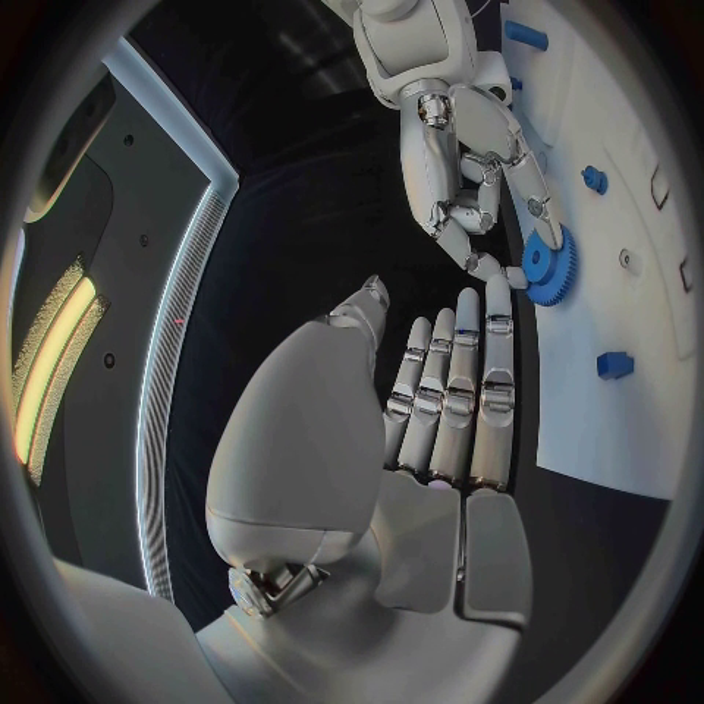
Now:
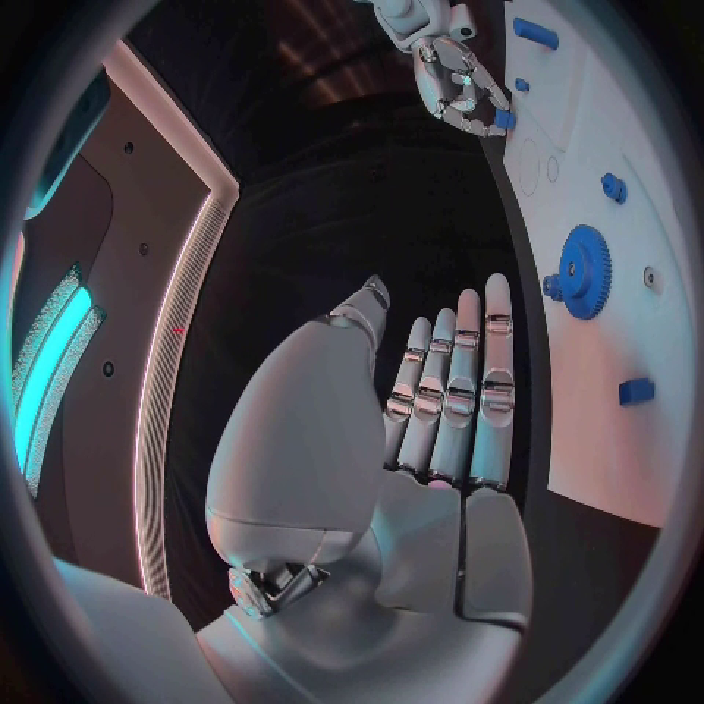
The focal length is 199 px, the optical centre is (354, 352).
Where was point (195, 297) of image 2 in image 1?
[195, 288]
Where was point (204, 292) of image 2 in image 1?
[204, 283]
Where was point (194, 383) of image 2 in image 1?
[194, 374]
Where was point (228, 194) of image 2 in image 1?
[227, 185]
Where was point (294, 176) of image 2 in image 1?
[293, 168]
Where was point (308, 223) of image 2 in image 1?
[308, 215]
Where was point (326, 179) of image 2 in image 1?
[326, 171]
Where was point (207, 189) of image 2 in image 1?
[207, 180]
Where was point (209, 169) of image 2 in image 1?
[208, 160]
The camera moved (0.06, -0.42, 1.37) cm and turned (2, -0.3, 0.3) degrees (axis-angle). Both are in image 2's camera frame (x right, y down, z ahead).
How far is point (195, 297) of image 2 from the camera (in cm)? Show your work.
Same point in image 1: (195, 288)
Lens distortion: too large to triangulate
Depth by eye ≈ 108.5 cm
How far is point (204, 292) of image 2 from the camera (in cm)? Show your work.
Same point in image 1: (204, 283)
Lens distortion: too large to triangulate
Depth by eye ≈ 110.3 cm
